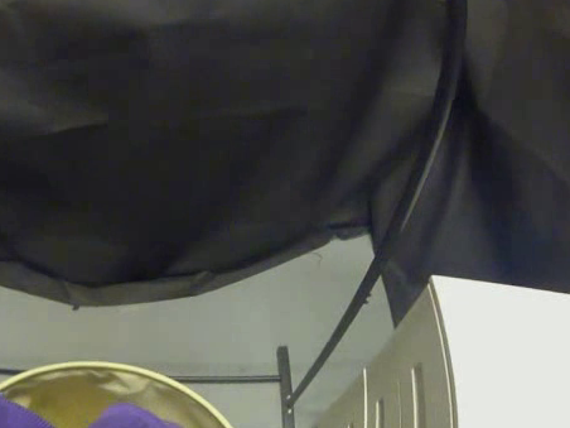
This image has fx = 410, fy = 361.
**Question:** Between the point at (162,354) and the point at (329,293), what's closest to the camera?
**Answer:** The point at (162,354).

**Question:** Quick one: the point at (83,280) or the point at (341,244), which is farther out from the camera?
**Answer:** The point at (341,244).

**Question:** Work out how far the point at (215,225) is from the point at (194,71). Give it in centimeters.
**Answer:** 49.9 centimeters.

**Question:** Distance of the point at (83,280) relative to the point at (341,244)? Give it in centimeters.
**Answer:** 86.8 centimeters.

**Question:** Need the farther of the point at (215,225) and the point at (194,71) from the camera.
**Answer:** The point at (215,225).

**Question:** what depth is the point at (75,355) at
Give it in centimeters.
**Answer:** 98.9 centimeters.

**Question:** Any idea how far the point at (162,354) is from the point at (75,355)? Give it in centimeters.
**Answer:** 26.8 centimeters.

